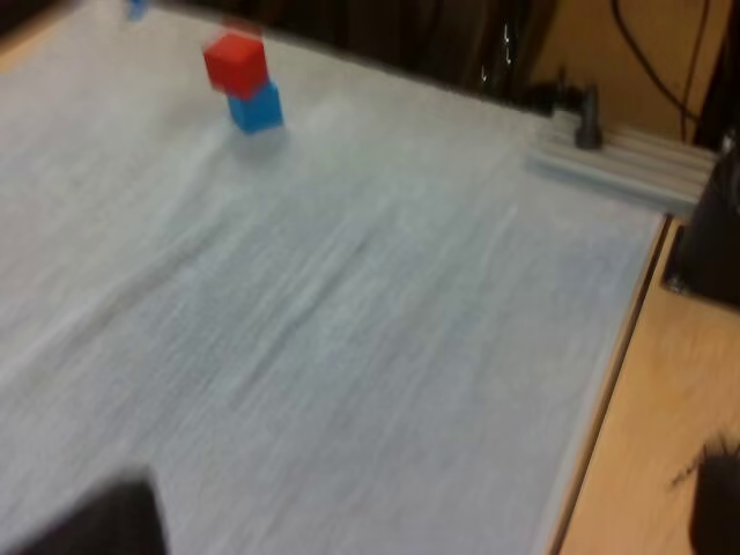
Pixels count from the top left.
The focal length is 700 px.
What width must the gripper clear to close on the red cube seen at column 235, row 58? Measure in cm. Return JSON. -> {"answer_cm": 5.0}
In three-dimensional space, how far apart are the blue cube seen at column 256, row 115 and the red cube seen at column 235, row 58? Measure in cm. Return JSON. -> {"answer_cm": 5.6}
